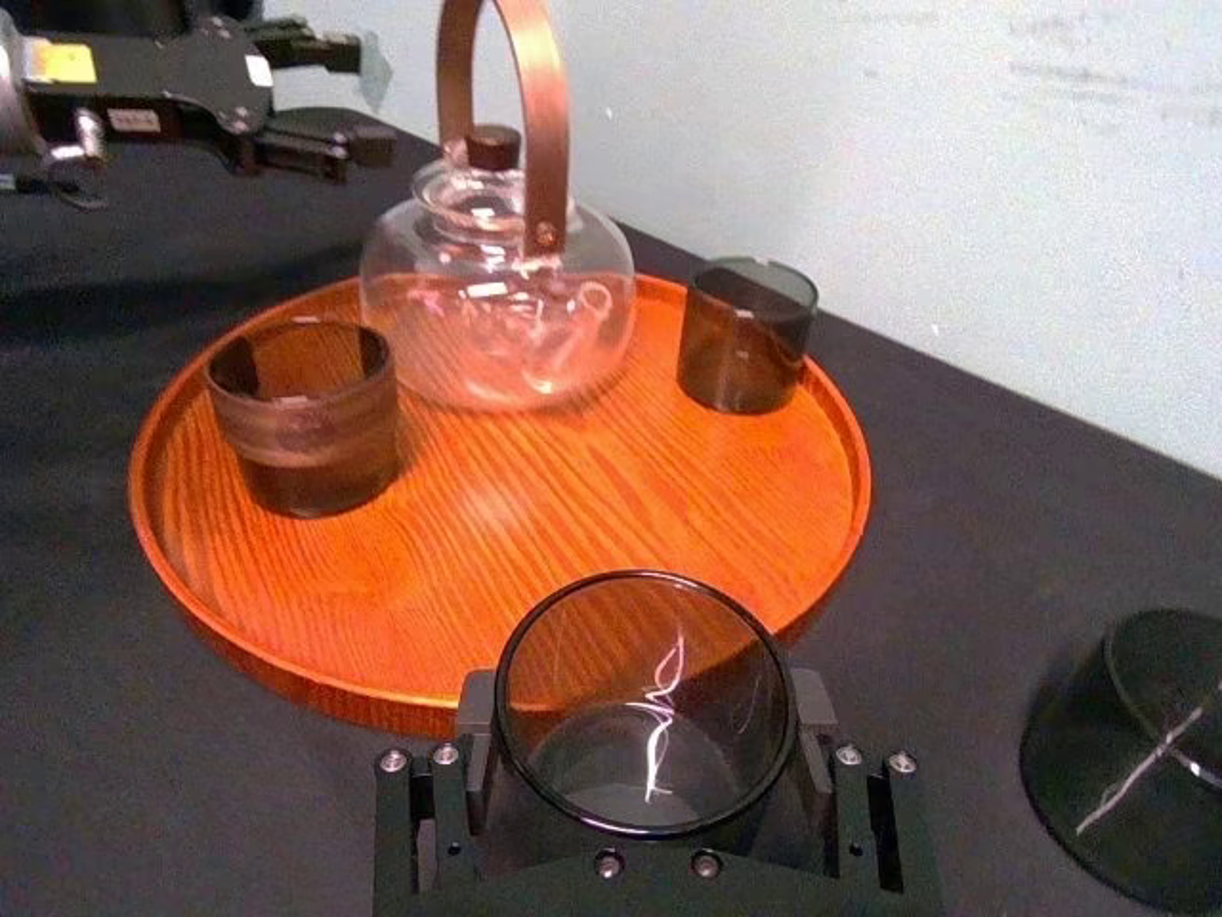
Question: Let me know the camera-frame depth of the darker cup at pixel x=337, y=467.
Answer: It's roughly 293 mm from the lens.

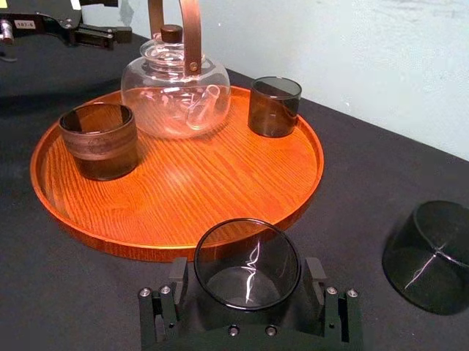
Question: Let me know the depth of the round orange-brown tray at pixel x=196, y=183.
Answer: It's roughly 307 mm from the lens.

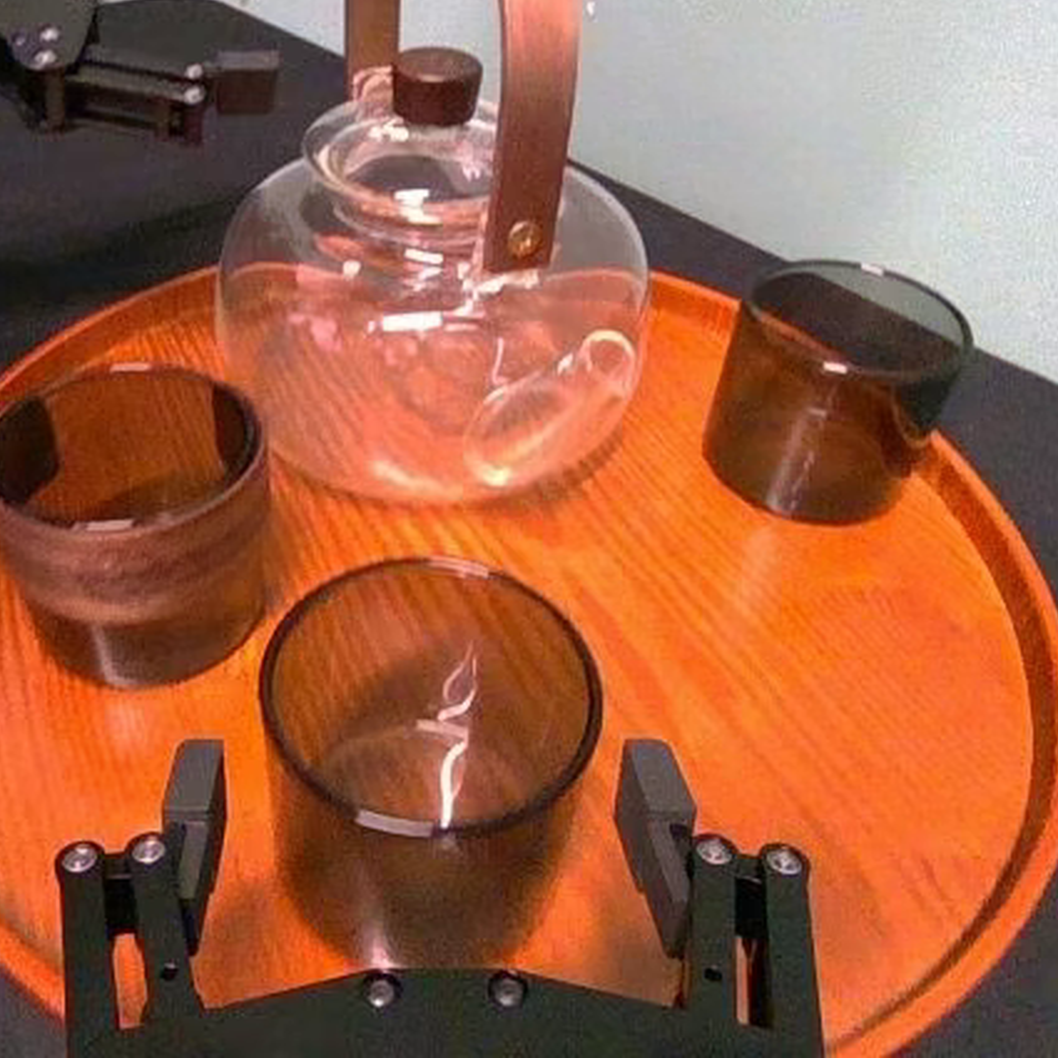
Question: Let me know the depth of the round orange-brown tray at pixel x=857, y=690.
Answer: It's roughly 258 mm from the lens.

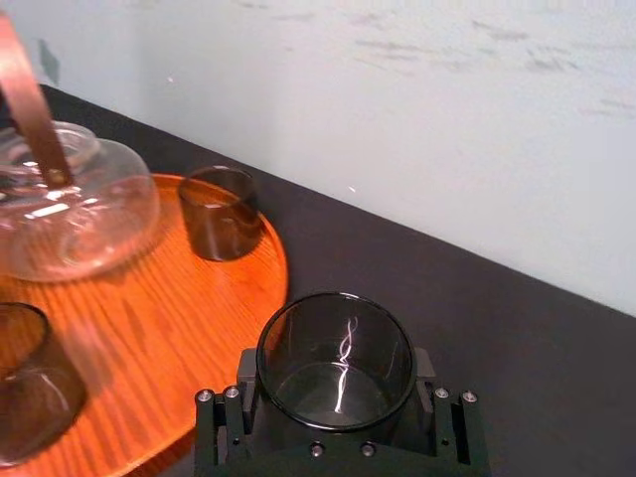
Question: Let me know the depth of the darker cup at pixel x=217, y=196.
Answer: It's roughly 360 mm from the lens.

